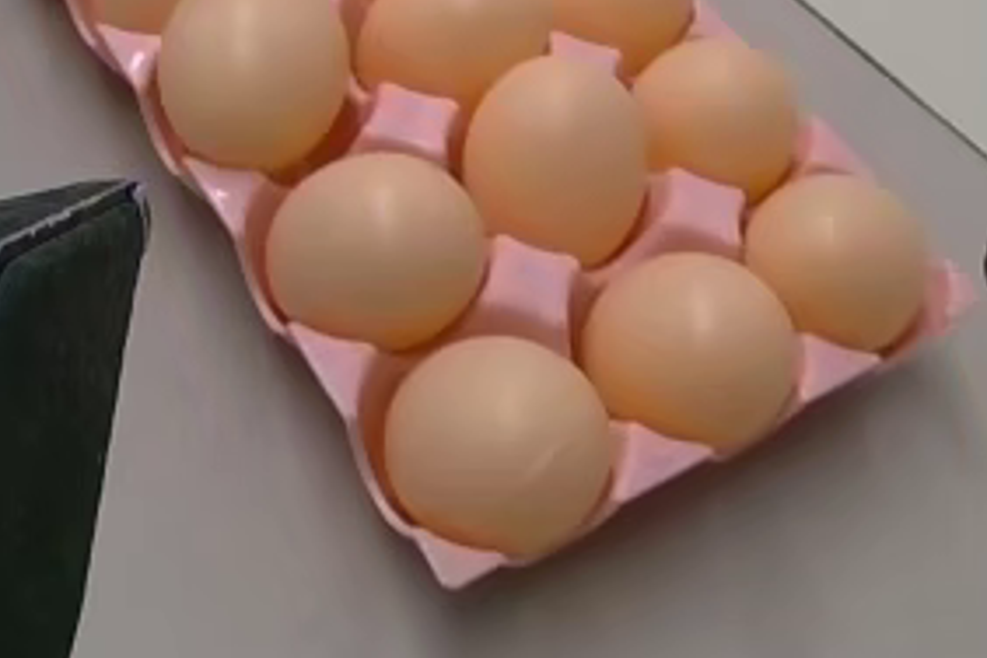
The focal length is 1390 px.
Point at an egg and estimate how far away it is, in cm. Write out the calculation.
Location: (687, 337)
Endpoints: (592, 312), (791, 378)
Apparent size = √((791 − 592)² + (378 − 312)²) = 210 px
True size ≈ 3.9 cm
Depth = focal length × true size ÷ apparent size = 1390 × 3.9 ÷ 210 = 25.8 cm
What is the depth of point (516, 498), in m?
0.23
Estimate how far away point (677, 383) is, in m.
0.25
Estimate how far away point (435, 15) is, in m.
0.30
